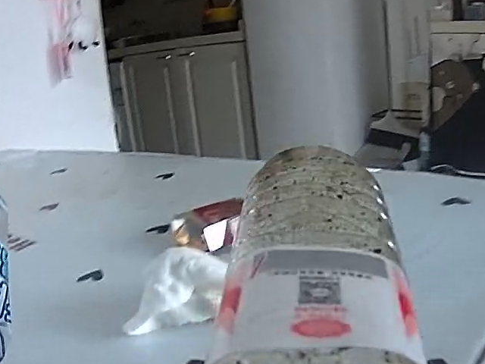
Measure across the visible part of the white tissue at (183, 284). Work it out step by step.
Physical size ≈ 5.9 cm
Edges: (167, 327), (197, 249)
Size in pixels = √((197 - 167)² + (327 - 249)²) = 84 px
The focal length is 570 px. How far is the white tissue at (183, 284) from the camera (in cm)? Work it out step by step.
Depth = focal length × physical size / size in pixels = 570 × 5.9 / 84 = 40.0 cm
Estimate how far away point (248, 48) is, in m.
2.540
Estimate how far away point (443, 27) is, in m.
2.118
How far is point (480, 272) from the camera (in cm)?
42.4
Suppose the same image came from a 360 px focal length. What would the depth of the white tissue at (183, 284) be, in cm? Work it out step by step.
Depth = focal length × physical size / size in pixels = 360 × 5.9 / 84 = 25.3 cm
